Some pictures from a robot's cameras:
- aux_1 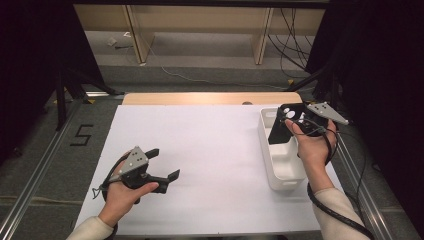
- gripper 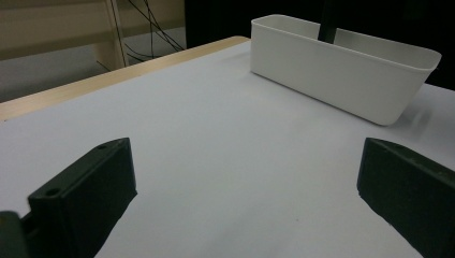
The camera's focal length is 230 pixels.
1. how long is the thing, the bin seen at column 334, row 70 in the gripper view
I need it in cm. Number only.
25.9
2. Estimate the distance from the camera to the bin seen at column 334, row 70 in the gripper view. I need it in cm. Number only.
34.6
